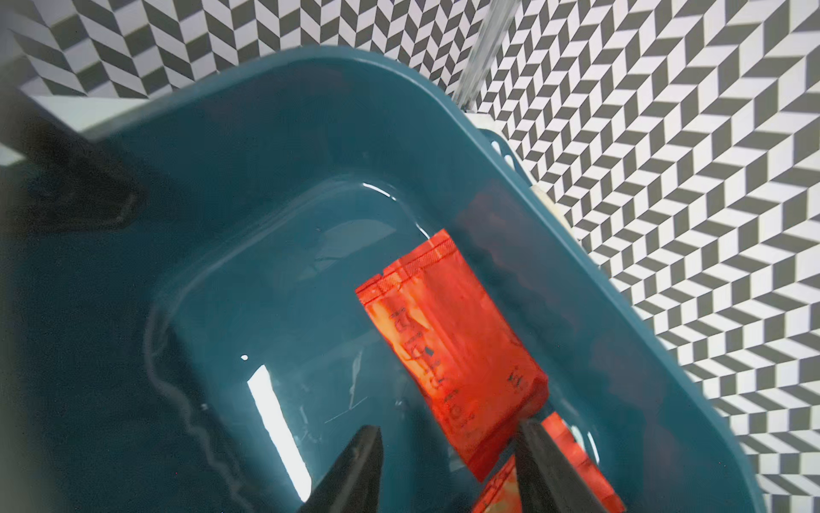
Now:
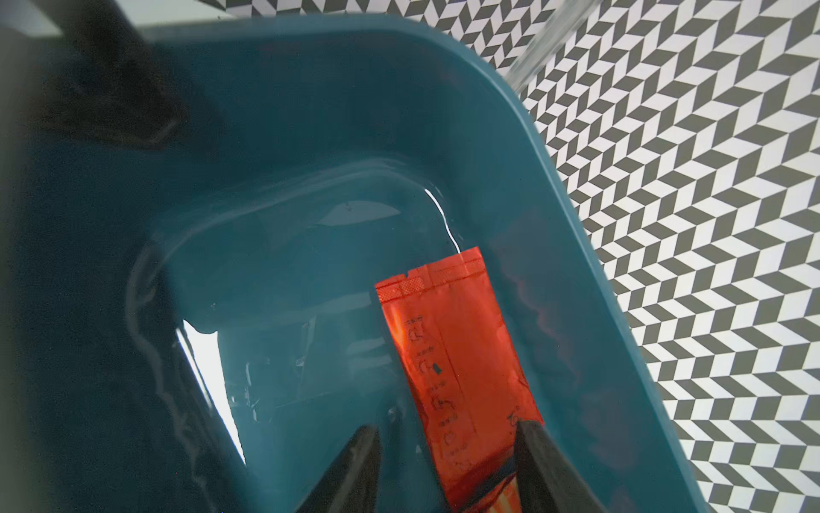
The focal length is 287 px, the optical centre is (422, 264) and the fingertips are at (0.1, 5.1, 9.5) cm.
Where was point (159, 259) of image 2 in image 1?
[166, 314]
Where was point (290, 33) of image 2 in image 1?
[209, 93]
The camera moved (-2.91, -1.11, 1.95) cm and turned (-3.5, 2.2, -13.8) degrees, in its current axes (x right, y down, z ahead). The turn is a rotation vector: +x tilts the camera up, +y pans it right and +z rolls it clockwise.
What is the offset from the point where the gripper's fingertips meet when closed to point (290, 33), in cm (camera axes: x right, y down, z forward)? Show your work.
In image 1: (209, 93)
Lens distortion: small
Corrected for the turn = (209, 93) rotated by (3.5, -2.2, 13.8) degrees = (234, 12)
Parallax in x = 234 - 290 = -56 px
Pixels from centre = 234 - 422 = -188 px
Depth = (focal length * move right - pixels from centre * move ahead) / parallax = (287 * (-2.91) - (-188) * 1.95) / (-56) = (-835.17 - (-366.6)) / (-56) = -468.57 / (-56) = 8.4 cm
Right of the camera ≈ -3.9 cm
Down from the camera ≈ -6.3 cm
From the fingertips = (right, down, depth) - fingertips = (-3.9, -6.3, 8.4) - (0.1, 5.1, 9.5) = (-4.0, -11.4, -1.1) cm
Would closing now pinch that exact spot? no
